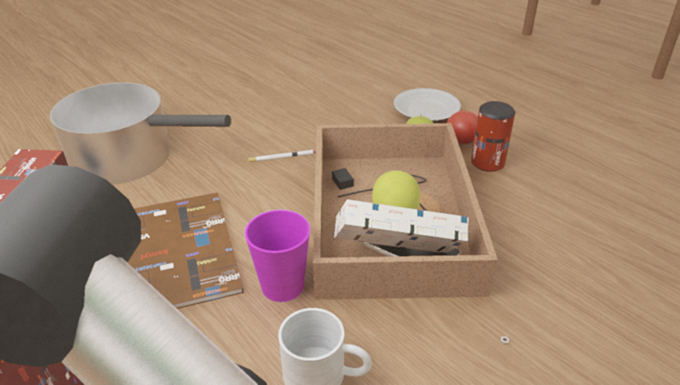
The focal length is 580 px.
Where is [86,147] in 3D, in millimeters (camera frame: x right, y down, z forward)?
(-455, -81, 1034)

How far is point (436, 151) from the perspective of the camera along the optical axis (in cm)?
114.1

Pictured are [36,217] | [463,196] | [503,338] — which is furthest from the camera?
[463,196]

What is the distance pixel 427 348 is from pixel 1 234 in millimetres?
584

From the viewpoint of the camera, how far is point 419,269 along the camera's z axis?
2.688ft

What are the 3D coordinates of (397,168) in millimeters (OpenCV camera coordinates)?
(111, -48, 1120)

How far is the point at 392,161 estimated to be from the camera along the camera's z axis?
113.8 centimetres

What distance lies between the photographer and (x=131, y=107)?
1.20 metres

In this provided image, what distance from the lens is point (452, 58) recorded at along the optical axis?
5.021 ft

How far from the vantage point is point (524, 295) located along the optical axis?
857mm

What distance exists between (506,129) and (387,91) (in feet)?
1.31

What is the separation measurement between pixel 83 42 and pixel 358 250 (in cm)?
115.3

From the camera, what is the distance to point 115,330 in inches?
13.21

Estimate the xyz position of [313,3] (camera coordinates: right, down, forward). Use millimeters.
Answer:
(-88, -617, 1883)

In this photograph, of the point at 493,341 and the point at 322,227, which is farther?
the point at 322,227

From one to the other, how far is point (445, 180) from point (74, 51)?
111.5 cm

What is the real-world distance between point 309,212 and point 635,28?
4.113ft

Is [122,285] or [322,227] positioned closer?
[122,285]

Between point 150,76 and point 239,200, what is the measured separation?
1.950 ft

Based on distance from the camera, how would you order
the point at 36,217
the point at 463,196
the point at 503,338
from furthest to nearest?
the point at 463,196, the point at 503,338, the point at 36,217

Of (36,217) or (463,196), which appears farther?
(463,196)

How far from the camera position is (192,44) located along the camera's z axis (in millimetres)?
1619

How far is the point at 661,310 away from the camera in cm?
83.2
